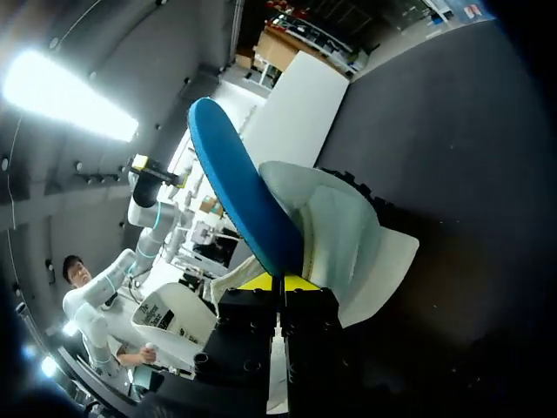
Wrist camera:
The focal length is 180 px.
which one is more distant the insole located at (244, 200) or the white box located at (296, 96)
The white box is further away.

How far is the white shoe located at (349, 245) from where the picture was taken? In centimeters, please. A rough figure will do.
It's about 10 centimeters away.

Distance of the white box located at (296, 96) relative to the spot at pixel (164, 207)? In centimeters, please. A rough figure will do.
It's about 50 centimeters.

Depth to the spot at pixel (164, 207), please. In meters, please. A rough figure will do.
Roughly 0.51 meters.

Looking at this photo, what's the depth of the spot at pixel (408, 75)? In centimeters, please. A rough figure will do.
Close to 16 centimeters.

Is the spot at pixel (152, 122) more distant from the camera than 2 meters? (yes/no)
Yes

